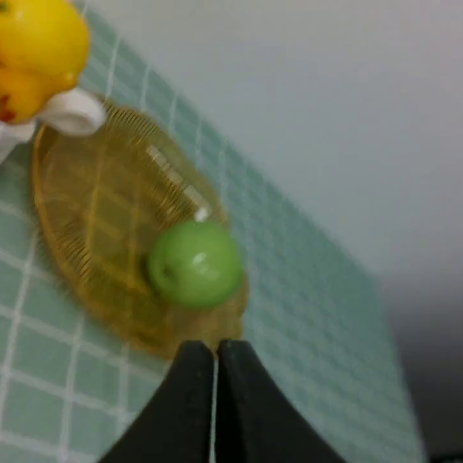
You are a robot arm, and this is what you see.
Is the green apple at [195, 263] to the left or right of the amber ribbed container at [94, 213] in the image? -> right
Is the width of the green apple at [195, 263] shorter than 0.14 metres? Return a boolean. -> true
